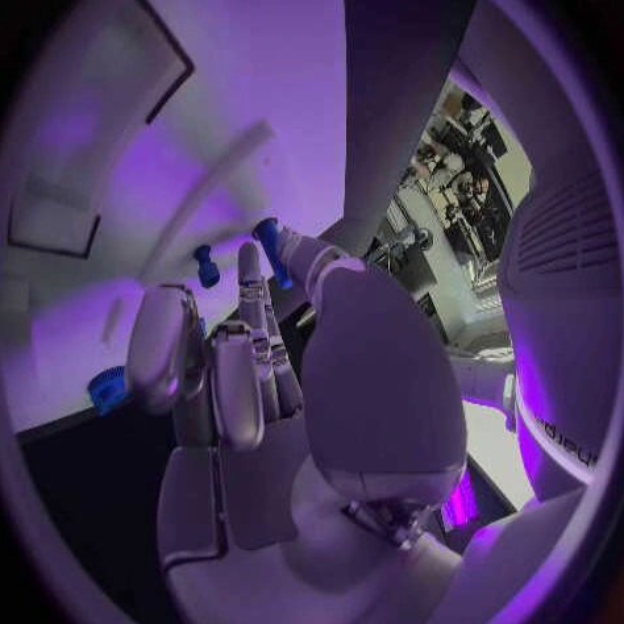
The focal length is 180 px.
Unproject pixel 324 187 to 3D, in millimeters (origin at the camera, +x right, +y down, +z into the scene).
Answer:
(11, -89, 143)

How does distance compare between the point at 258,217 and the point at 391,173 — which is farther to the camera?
the point at 391,173

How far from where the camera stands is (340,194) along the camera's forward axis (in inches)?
6.70

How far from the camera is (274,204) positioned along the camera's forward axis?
119 mm

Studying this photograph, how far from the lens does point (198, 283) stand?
12.5 centimetres

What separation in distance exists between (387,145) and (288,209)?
11.9 centimetres

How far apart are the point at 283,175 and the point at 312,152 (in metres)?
0.024

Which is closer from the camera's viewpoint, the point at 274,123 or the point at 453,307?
the point at 274,123

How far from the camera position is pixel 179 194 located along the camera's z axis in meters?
0.064

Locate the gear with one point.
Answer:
(109, 387)

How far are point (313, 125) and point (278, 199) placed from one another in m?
0.048

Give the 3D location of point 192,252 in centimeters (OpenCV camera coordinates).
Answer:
(-7.6, -3.1, 9.6)

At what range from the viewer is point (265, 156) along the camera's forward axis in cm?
8.1

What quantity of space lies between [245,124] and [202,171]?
0.027 m

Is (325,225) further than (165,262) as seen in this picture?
Yes

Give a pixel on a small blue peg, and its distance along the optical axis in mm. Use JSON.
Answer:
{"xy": [271, 252], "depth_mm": 116}

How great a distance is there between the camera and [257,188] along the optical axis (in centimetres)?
9.6

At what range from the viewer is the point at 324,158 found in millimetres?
112

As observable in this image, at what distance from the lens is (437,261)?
232.9cm
